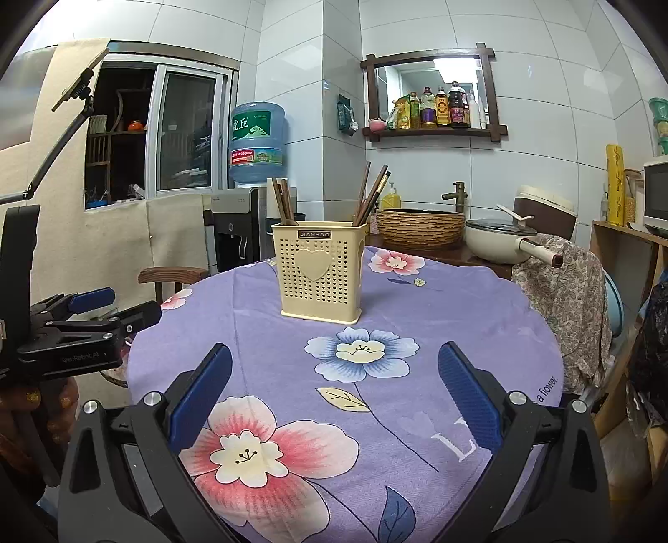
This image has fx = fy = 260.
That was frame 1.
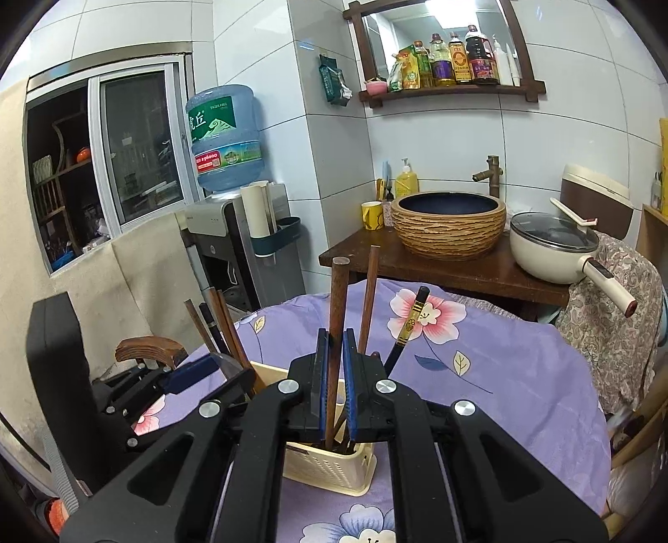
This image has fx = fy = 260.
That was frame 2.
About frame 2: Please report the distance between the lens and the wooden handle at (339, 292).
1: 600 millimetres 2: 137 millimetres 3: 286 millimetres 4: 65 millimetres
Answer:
2
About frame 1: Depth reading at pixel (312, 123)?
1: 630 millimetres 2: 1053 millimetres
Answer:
2
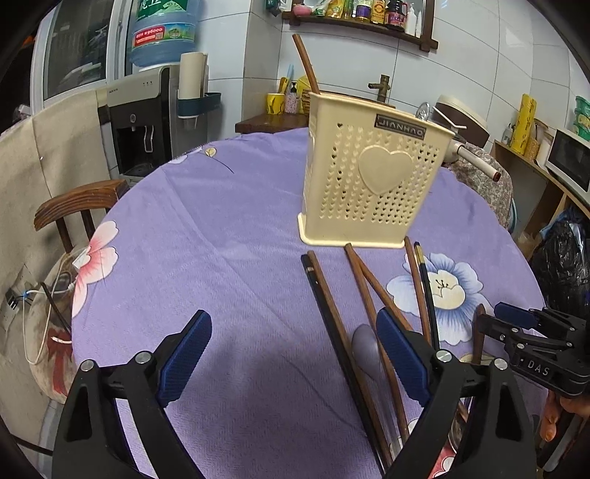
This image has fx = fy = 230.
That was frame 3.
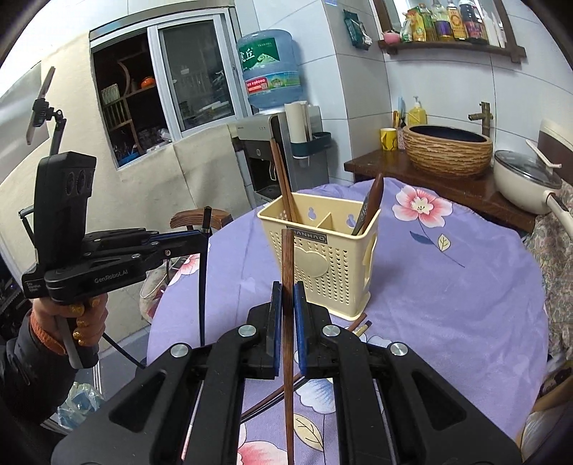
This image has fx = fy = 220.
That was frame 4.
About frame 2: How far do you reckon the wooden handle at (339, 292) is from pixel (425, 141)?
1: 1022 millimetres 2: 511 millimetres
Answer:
1
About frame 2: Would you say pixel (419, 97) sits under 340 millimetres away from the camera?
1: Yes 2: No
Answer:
2
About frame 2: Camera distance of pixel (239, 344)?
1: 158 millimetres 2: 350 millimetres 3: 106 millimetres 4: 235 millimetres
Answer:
4
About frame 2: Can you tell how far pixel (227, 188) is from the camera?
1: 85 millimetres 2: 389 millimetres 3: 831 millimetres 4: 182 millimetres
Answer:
3
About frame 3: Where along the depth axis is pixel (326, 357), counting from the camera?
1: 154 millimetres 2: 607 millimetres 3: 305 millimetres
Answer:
1
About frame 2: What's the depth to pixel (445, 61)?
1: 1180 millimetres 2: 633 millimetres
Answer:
2
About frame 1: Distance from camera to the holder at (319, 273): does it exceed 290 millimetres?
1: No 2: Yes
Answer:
2
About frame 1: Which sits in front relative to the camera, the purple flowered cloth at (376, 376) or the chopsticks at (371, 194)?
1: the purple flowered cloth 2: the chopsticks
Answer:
1
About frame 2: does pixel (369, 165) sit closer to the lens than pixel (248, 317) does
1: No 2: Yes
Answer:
1
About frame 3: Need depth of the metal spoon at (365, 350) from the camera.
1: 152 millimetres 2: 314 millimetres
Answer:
1
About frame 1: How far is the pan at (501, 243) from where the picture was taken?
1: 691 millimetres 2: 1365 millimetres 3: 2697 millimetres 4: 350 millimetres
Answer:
1
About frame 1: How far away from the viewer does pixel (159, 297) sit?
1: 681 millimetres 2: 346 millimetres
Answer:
1
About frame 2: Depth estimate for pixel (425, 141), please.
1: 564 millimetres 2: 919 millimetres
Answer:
2
